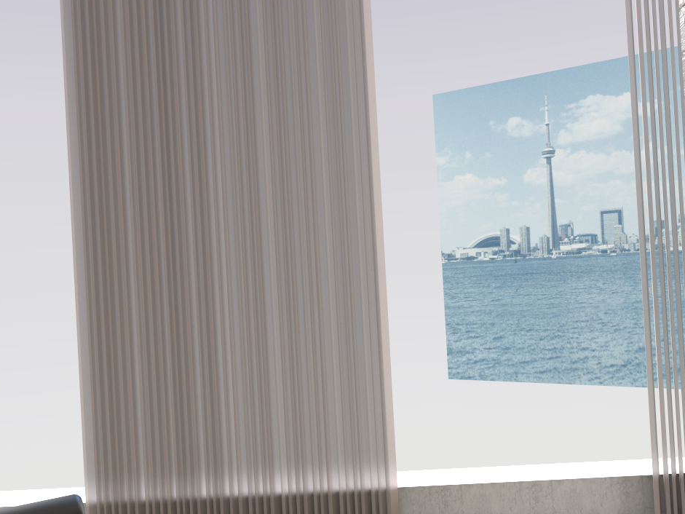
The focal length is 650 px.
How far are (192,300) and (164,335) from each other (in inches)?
6.5

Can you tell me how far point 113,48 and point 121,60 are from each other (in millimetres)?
47

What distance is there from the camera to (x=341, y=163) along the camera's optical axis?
2.34 meters

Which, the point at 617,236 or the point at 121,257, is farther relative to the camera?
the point at 617,236

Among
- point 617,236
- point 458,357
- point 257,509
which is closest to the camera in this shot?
point 257,509

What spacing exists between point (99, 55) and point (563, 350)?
100 ft

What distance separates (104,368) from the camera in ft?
7.67

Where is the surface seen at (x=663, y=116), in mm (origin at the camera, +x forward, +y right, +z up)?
(28062, 13886, 6060)

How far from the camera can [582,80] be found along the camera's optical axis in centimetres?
2973

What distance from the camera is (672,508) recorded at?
93.1 inches

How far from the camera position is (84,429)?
231 cm

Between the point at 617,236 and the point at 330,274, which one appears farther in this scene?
the point at 617,236

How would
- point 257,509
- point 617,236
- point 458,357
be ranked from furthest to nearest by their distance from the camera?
point 458,357 → point 617,236 → point 257,509

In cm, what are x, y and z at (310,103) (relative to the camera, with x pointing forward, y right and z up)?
(233, -12, 55)

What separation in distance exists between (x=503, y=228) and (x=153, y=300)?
30631 mm

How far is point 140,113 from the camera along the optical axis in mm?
2333

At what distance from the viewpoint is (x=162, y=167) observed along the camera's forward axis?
2.33 metres

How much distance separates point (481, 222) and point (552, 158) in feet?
14.8

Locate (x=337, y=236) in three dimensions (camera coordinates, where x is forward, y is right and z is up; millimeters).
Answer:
(2331, -19, 75)

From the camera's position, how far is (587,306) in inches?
1171

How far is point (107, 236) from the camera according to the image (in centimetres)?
233

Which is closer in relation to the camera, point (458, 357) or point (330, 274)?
point (330, 274)

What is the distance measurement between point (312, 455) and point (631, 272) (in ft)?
96.7
